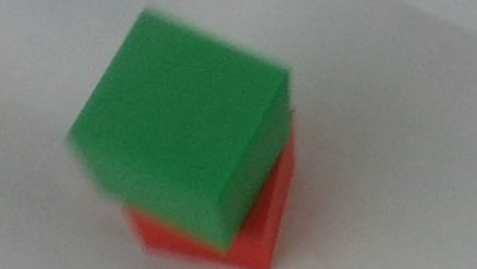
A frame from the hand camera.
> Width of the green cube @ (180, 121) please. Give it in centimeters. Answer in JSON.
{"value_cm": 6.6}
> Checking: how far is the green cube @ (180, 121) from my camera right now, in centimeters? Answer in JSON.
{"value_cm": 29.0}
